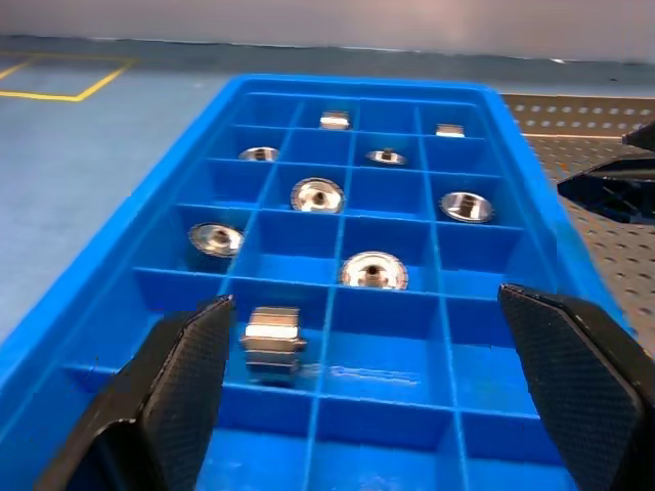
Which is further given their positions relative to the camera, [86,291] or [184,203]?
[184,203]

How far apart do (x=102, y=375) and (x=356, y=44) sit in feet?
1.930

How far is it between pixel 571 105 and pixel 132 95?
485 mm

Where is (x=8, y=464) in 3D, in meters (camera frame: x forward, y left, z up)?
(0.134, 0.107, -0.073)

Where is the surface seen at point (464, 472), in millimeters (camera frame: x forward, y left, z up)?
(133, -45, -75)

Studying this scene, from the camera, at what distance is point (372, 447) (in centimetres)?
16.8

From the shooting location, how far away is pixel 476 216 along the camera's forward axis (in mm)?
255

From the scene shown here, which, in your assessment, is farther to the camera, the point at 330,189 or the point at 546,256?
the point at 330,189

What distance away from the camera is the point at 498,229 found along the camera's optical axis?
0.224 m

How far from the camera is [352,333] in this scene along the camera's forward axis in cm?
21.1

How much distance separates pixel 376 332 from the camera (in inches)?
8.23

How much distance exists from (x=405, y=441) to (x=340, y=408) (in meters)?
0.033

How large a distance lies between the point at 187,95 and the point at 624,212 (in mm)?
459

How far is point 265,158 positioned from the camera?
304 mm

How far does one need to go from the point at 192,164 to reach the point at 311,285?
13.0 centimetres

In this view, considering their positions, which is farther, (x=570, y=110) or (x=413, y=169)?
(x=570, y=110)

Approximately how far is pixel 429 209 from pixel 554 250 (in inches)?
2.86

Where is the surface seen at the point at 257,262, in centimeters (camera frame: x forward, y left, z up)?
(24.0, 4.2, -0.9)

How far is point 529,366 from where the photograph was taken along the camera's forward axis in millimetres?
90

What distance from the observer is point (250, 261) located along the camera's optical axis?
228 millimetres

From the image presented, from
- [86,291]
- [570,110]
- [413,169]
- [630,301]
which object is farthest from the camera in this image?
[570,110]

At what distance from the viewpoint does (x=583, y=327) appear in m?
0.072

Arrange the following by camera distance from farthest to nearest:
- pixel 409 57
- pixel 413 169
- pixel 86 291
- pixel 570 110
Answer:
1. pixel 409 57
2. pixel 570 110
3. pixel 413 169
4. pixel 86 291
